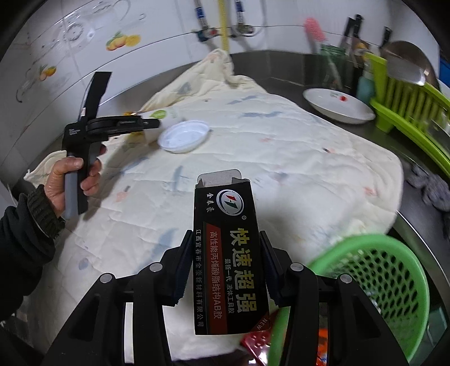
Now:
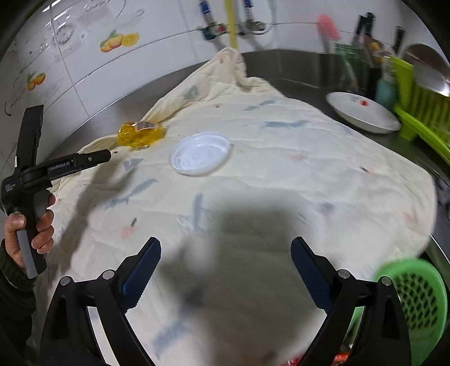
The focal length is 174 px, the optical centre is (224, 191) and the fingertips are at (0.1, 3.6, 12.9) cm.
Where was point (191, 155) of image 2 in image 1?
[177, 138]
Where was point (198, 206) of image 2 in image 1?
[178, 175]
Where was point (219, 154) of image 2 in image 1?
[199, 137]
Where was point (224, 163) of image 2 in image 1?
[203, 143]
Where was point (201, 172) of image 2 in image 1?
[183, 150]
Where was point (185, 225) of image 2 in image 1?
[166, 188]
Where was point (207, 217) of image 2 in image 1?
[184, 182]
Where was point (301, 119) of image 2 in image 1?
[276, 111]
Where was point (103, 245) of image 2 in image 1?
[99, 208]
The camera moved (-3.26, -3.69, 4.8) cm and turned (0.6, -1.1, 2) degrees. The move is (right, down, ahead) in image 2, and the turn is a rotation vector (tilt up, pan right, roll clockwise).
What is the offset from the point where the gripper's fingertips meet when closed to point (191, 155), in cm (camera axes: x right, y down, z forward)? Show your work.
In image 1: (177, 138)
Lens distortion: too large to triangulate
Depth by eye ≈ 26.7 cm
Right of the camera ≈ -5.2 cm
Down from the camera ≈ -5.7 cm
From the fingertips = (right, down, depth) − fingertips = (-5.2, -5.7, 26.7) − (0.1, 3.6, 12.9) = (-5.3, -9.3, 13.8) cm
Between the fingers? no
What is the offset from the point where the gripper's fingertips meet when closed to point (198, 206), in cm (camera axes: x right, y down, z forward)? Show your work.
In image 1: (178, 175)
Lens distortion: small
With the camera's turn undone = (178, 175) rotated by (-0.6, 1.1, -2) degrees = (181, 178)
Parallax in y = 178 − 206 = -28 px
Pixels from centre = 178 − 191 = -13 px
Depth = (focal length × move down − pixels from centre × move ahead) ÷ parallax = (174 × (-3.69) − (-13) × 4.8) ÷ (-28) = (-642.06 − (-62.4)) ÷ (-28) = -579.66 ÷ (-28) = 20.7 cm
Right of the camera = (x − centre x) × depth ÷ focal length = (198 − 224) × 20.7 ÷ 174 = -3.1 cm
Down from the camera = (y − centre y) × depth ÷ focal length = (206 − 191) × 20.7 ÷ 174 = 1.8 cm
From the fingertips = (right, down, depth) − fingertips = (-3.1, 1.8, 20.7) − (0.1, 3.6, 12.9) = (-3.2, -1.8, 7.8) cm
Between the fingers? no
